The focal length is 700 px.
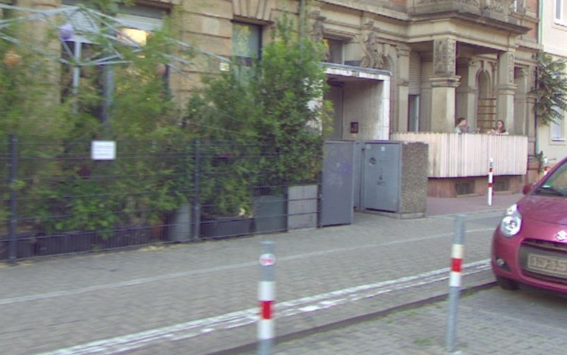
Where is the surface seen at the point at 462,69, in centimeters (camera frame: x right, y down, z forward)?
(496, -297, 2057)

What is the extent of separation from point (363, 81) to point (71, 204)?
10.8m

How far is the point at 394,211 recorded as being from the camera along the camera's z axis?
12.5m

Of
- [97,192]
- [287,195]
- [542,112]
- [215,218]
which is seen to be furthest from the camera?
[542,112]

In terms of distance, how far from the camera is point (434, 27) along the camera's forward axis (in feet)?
57.1

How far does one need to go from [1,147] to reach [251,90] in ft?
11.7

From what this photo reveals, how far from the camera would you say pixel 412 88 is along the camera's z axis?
1894 cm

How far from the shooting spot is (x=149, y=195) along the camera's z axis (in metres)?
8.24

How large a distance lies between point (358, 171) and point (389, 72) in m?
4.33

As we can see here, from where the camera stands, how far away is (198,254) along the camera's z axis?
7.87 meters

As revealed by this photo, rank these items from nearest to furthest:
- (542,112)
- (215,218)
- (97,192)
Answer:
(97,192) < (215,218) < (542,112)

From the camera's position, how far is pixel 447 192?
17.1 metres

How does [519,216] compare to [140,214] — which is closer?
[519,216]

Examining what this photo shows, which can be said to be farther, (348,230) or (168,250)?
(348,230)

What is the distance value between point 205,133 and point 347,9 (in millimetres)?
7775

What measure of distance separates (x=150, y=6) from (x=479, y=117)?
12.3 m

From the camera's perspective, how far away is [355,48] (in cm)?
1653

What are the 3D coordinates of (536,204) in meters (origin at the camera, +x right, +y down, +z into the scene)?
(2.41, 0.24, 7.24)

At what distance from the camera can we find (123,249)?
7.90 metres

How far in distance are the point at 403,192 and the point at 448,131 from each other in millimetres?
4744

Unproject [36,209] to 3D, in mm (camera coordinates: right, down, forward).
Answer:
(-2669, 341, 7273)

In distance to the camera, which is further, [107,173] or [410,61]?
[410,61]

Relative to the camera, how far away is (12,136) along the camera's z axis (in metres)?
6.75
